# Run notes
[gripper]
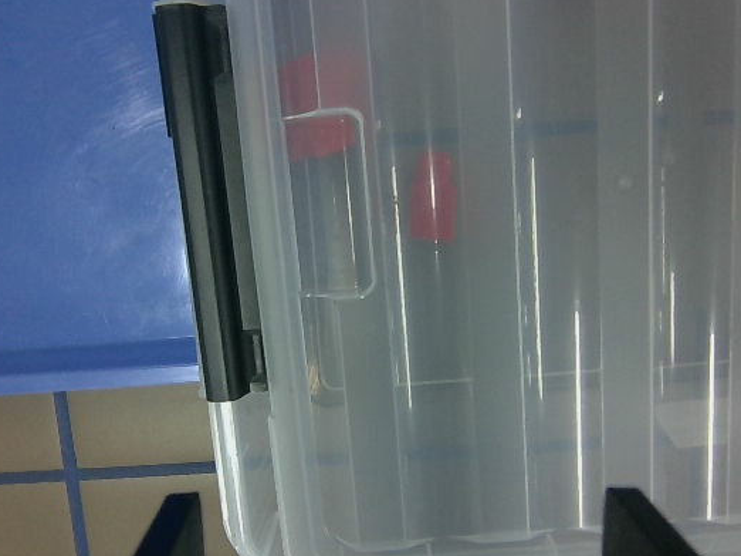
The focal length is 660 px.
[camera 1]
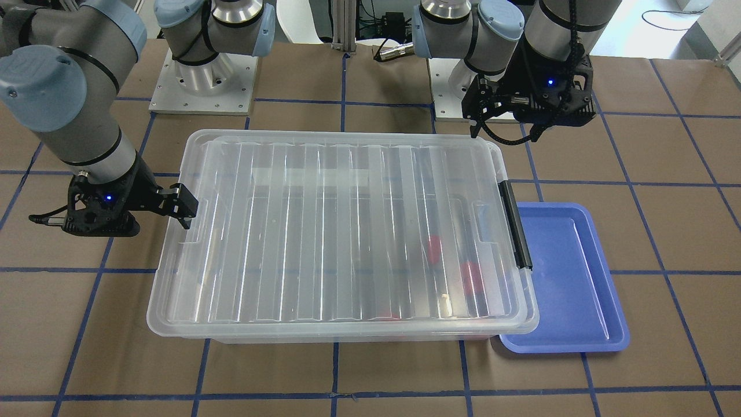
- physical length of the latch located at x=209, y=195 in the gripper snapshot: 6.8 inches
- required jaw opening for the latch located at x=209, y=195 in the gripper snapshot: 1.1 inches
